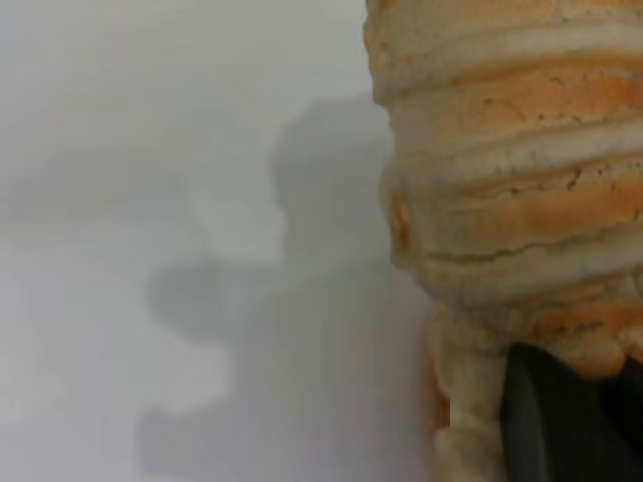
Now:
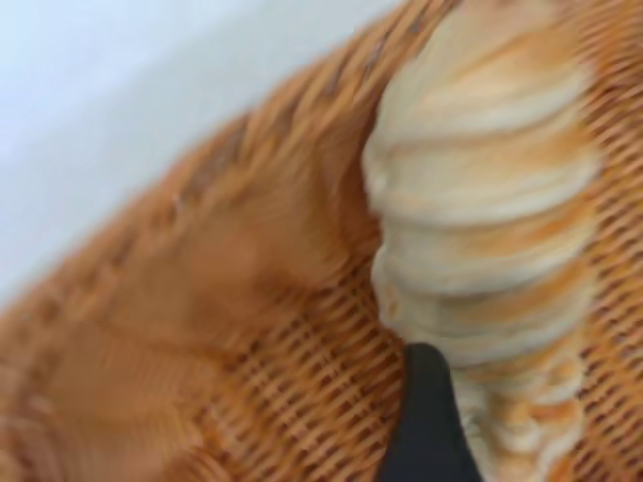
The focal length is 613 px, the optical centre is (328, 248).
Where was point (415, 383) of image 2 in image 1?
on the gripper
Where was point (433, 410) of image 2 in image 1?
on the gripper
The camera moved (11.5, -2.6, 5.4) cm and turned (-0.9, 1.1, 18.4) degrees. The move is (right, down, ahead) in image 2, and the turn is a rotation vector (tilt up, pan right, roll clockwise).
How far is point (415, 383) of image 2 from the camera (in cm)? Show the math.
Match in image 1: it moves with the camera, so can't triangulate
Depth by eye: about 10.6 cm
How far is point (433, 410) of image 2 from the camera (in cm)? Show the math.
Match in image 1: it moves with the camera, so can't triangulate
Depth by eye: about 9.8 cm
